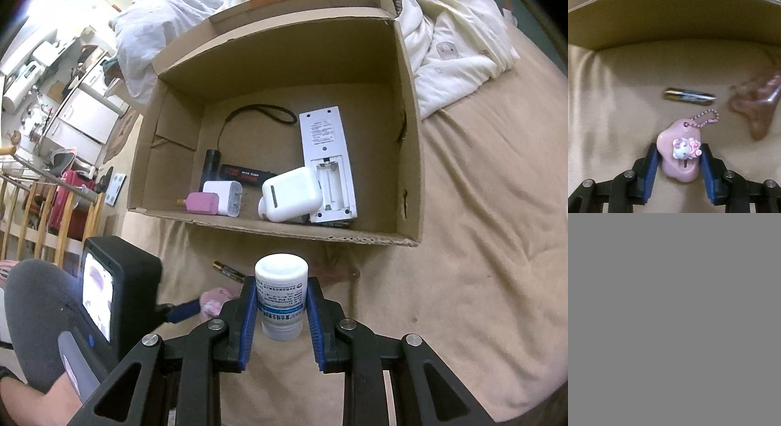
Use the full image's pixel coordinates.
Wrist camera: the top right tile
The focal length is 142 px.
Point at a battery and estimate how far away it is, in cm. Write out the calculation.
Position in the image: (689, 97)
Edges: (663, 92), (715, 100)
Size in pixels = √((715 − 663)² + (100 − 92)²) = 53 px
Physical size ≈ 4.7 cm
Distance = focal length × physical size ÷ size in pixels = 142 × 4.7 ÷ 53 = 12.6 cm
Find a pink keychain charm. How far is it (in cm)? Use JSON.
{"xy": [678, 171], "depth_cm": 10.6}
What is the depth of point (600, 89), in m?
0.124
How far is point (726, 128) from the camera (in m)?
0.122
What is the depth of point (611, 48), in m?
0.128
